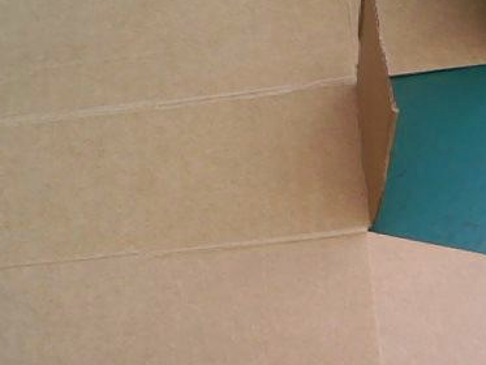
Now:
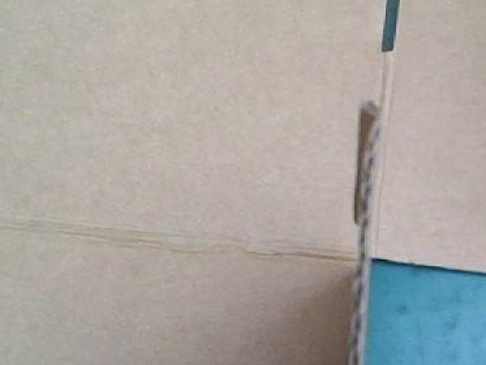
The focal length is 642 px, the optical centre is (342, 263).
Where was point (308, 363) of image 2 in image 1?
[344, 124]
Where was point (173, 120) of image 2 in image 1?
[257, 47]
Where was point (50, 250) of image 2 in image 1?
[217, 110]
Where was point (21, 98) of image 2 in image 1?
[185, 55]
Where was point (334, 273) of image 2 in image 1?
[346, 88]
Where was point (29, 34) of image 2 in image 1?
[181, 30]
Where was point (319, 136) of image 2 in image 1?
[325, 37]
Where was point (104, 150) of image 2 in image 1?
[229, 66]
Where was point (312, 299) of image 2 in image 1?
[339, 100]
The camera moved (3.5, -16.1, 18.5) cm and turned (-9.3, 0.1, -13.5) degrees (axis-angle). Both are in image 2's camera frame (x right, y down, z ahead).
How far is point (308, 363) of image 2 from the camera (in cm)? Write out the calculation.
Match in image 1: (344, 124)
Lens distortion: small
With the camera's turn undone = (344, 124) rotated by (9.3, -0.1, 13.5) degrees = (390, 15)
Parallax in y = 15 - 363 = -348 px
Pixels from centre = 15 - 263 = -248 px
Depth = (focal length · move down - pixels from centre · move ahead) / parallax = (642 · (-16.1) - (-248) · 18.5) / (-348) = (-10336.2 - (-4588)) / (-348) = -5748.2 / (-348) = 16.5 cm
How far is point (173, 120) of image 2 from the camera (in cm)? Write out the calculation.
Match in image 1: (257, 47)
Lens distortion: small
With the camera's turn undone = (257, 47) rotated by (9.3, -0.1, 13.5) degrees = (319, -92)
Parallax in y = -92 - 120 = -212 px
Pixels from centre = -92 - 263 = -355 px
Depth = (focal length · move down - pixels from centre · move ahead) / parallax = (642 · (-16.1) - (-355) · 18.5) / (-212) = (-10336.2 - (-6567.5)) / (-212) = -3768.7 / (-212) = 17.8 cm
